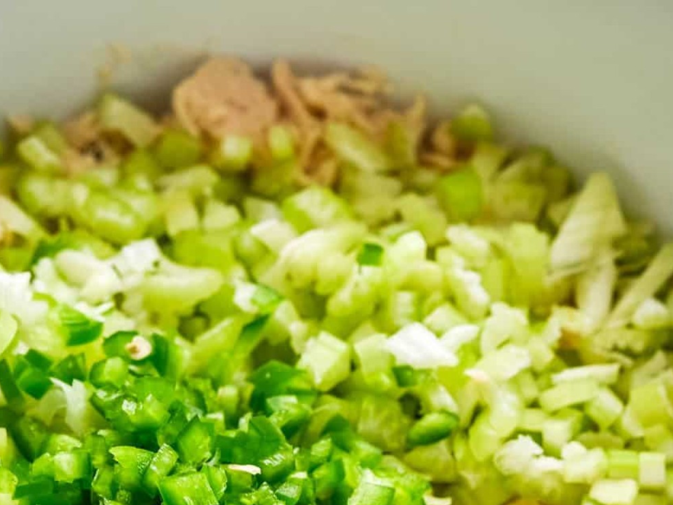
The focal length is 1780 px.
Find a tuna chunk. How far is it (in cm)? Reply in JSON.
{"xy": [225, 101], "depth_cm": 47.7}
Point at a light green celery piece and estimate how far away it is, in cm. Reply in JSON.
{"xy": [587, 225], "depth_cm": 45.5}
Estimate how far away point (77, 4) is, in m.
0.460
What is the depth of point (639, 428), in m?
0.435
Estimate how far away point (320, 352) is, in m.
0.436
